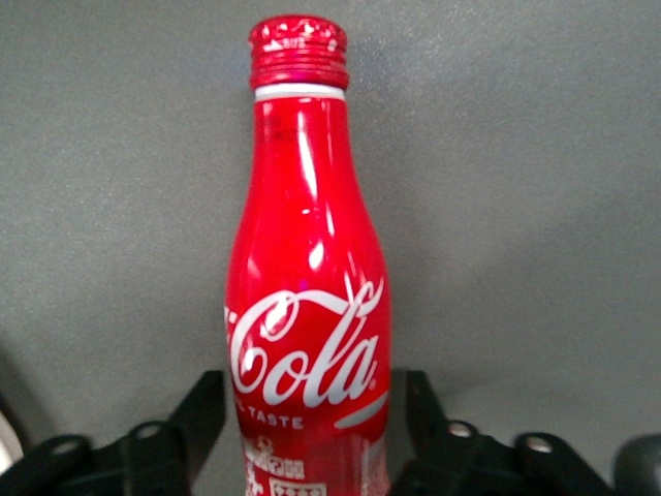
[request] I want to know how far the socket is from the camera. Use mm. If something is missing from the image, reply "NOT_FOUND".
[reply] NOT_FOUND
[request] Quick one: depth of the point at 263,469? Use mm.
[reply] 109
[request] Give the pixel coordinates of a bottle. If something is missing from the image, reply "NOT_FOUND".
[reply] 309,259
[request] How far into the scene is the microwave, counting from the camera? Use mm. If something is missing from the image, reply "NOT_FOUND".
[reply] NOT_FOUND
